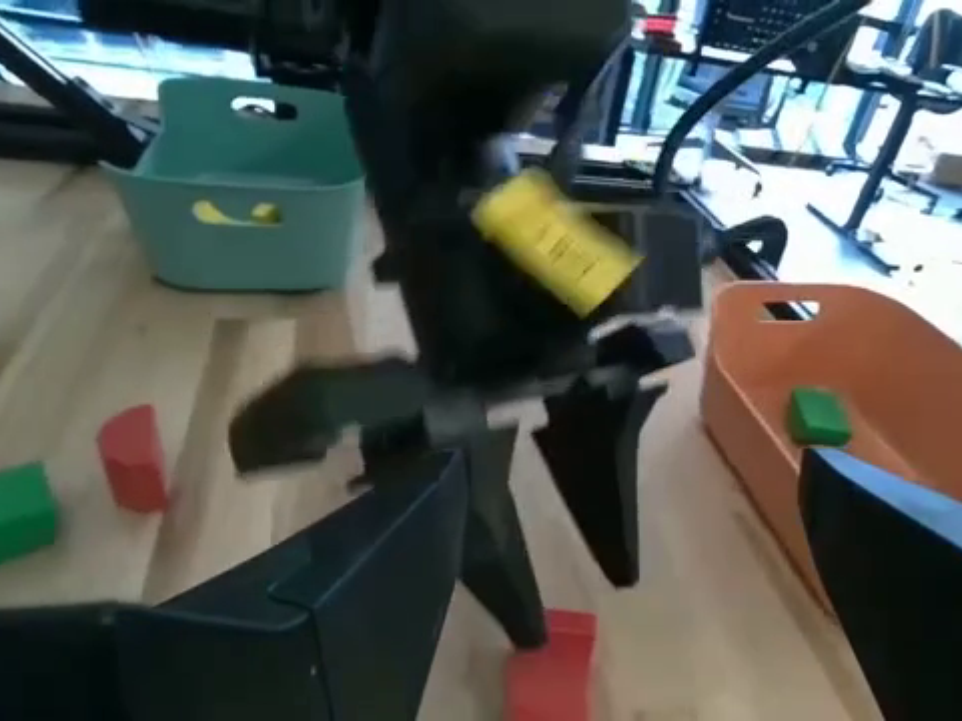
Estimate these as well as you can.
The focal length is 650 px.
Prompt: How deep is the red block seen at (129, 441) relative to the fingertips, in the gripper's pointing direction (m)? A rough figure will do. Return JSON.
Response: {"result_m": 0.14}

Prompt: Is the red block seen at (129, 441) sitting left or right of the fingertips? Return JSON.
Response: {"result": "left"}

